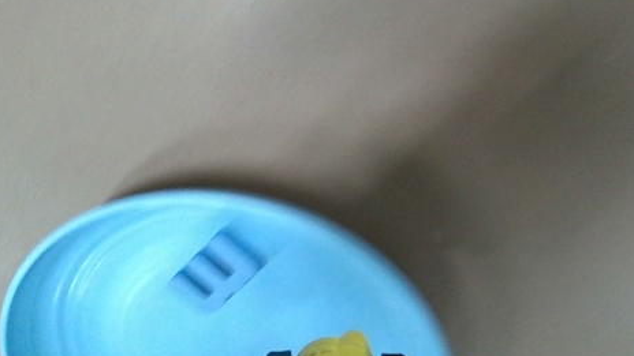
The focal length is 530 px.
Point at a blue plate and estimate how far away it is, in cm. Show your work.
Location: (109, 347)
Endpoints: (0, 337), (411, 287)
Span in the image = √((411 − 0)² + (337 − 287)²) = 414 px
Actual span ≈ 17.7 cm
Distance from the camera = focal length × actual span / span in the image = 530 × 17.7 / 414 = 22.7 cm
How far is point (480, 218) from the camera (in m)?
0.218
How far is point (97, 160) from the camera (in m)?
0.217
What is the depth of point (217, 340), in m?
0.245
